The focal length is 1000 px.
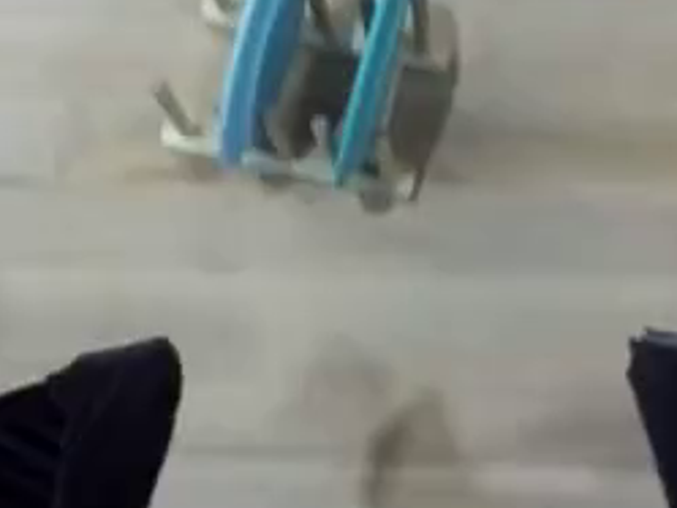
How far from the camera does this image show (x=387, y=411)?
0.462 meters

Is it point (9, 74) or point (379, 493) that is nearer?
point (379, 493)

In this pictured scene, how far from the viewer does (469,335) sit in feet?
1.527

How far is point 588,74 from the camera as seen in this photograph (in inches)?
19.29

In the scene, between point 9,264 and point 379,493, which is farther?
point 9,264

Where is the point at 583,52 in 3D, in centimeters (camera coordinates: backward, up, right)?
(-49.3, 10.0, 12.2)

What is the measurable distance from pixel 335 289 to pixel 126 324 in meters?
0.102

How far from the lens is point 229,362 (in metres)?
0.476

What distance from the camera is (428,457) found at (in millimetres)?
454

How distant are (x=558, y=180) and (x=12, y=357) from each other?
0.277 meters

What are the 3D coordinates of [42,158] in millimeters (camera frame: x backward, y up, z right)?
(-512, 48, -148)

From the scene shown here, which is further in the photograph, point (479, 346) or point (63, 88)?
point (63, 88)

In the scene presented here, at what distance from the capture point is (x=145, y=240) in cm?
49.5

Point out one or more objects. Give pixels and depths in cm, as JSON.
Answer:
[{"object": "teal plate", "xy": [384, 20], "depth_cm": 38.0}, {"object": "dish rack", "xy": [308, 74], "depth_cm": 50.1}, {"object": "light blue plate", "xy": [262, 9], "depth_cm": 39.2}]

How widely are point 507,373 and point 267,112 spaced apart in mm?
162

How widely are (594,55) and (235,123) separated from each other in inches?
7.63

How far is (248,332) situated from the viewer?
0.478 meters

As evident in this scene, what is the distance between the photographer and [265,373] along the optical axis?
0.472 metres
